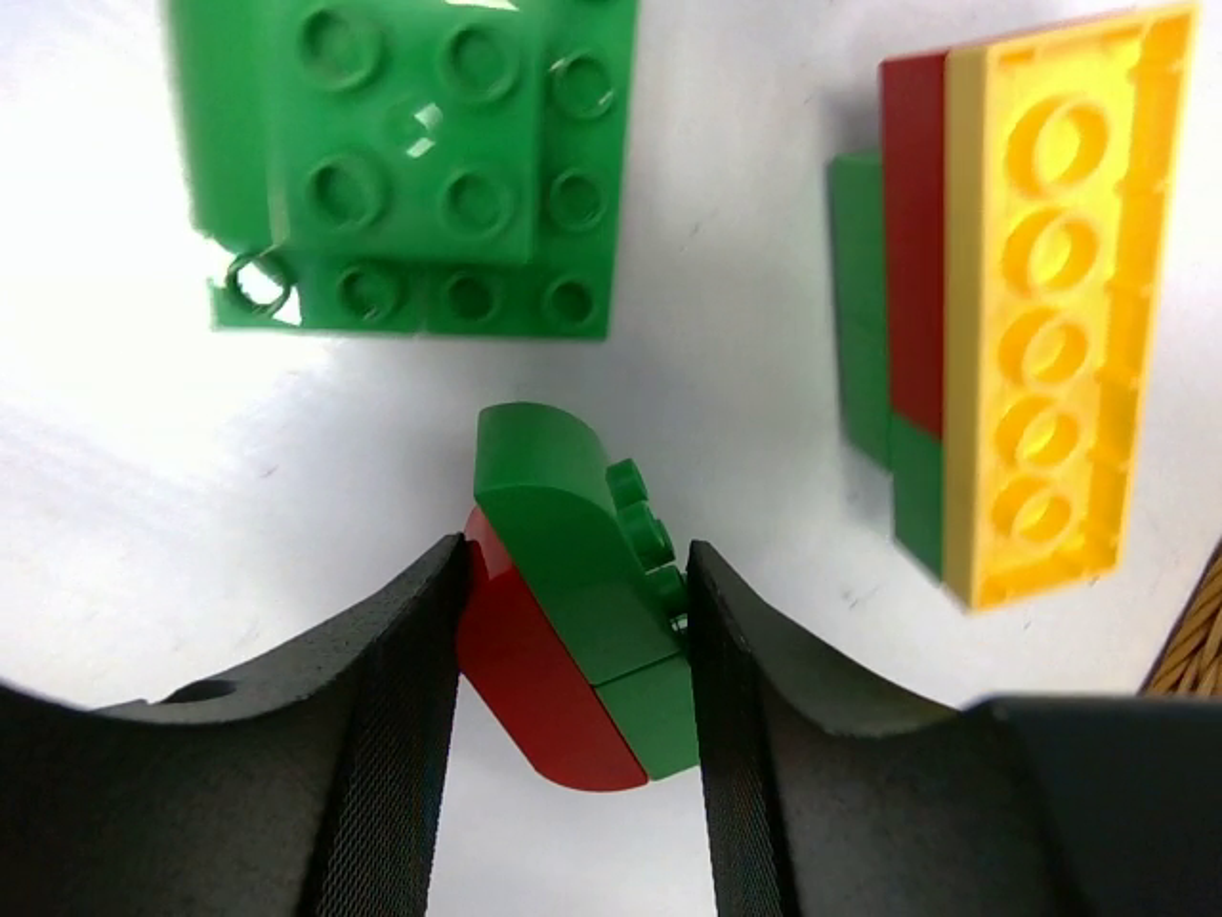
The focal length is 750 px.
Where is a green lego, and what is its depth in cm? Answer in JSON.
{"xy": [569, 516], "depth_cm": 12.0}
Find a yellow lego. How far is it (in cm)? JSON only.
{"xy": [1062, 115], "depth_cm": 10.8}
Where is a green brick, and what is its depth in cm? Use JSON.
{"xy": [913, 449], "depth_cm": 14.4}
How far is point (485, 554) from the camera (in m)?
0.134
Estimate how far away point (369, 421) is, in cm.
15.5
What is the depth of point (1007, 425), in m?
0.130
